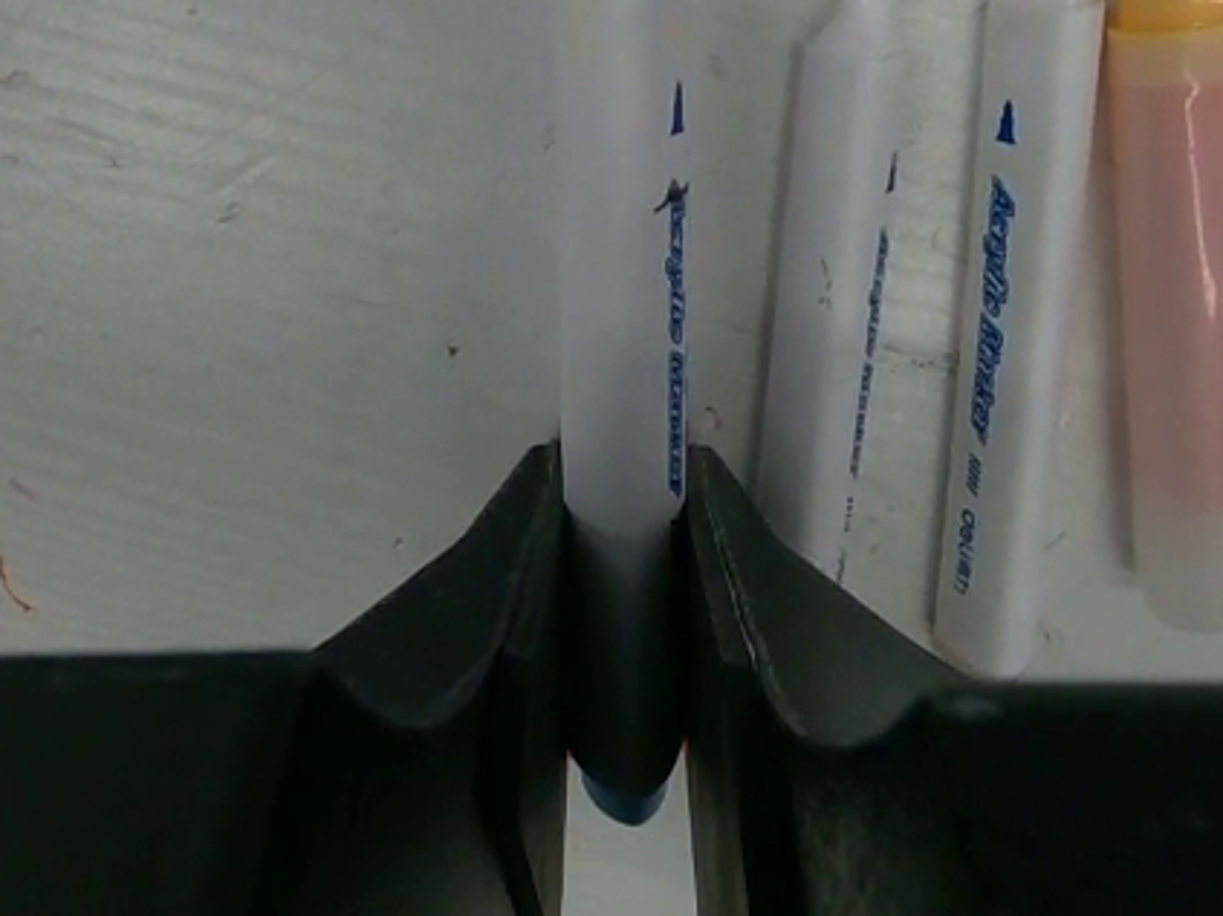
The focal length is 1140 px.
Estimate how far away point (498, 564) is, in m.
0.10
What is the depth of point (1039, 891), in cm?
3.0
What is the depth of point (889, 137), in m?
0.13
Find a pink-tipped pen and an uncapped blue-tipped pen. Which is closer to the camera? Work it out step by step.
Pink-tipped pen: at (839, 244), depth ≈ 13.3 cm
Uncapped blue-tipped pen: at (620, 157), depth ≈ 10.5 cm
Depths: 10.5 < 13.3
Closer to the camera: uncapped blue-tipped pen
